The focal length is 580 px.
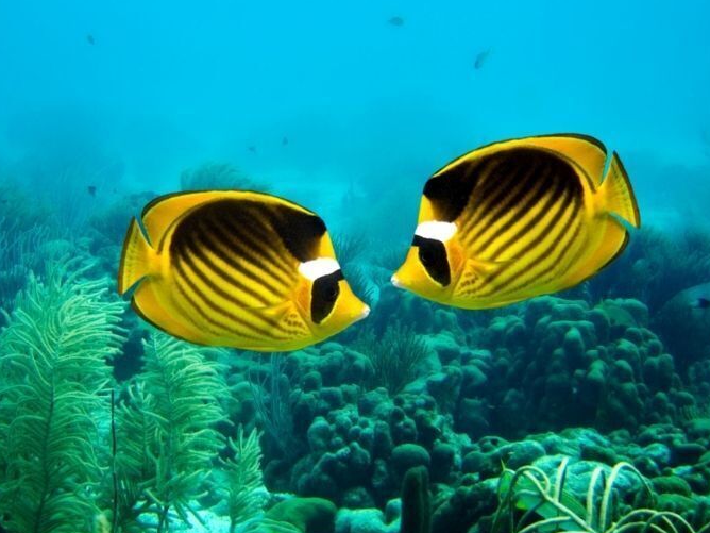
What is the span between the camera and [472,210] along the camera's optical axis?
3.19 ft

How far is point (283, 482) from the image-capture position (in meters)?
5.46

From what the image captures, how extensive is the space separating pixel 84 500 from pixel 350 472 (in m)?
2.44

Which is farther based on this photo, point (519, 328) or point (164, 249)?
point (519, 328)

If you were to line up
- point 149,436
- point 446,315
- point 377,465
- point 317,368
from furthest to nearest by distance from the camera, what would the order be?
point 446,315
point 317,368
point 377,465
point 149,436

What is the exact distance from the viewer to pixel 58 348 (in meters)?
3.02

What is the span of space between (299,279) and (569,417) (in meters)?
5.87

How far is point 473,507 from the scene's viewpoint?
12.3 ft

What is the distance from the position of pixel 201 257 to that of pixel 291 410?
5.00m

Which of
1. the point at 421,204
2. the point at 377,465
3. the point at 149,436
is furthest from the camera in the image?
the point at 377,465

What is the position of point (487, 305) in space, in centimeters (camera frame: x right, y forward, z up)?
(23, 106, -7)

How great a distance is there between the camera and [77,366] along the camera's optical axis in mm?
3096

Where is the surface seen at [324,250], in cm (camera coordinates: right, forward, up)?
(-5, 102, 3)

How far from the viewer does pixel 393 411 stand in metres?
5.16

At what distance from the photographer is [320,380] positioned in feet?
20.2

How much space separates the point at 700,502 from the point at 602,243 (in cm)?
327

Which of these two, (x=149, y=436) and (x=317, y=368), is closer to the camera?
(x=149, y=436)

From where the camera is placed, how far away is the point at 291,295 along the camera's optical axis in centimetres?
101

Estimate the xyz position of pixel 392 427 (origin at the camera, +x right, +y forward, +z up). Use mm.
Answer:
(313, 5091, -1383)

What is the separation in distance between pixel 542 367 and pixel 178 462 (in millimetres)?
4472

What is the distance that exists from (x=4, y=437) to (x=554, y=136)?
3403mm

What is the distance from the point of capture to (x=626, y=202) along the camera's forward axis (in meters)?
0.99
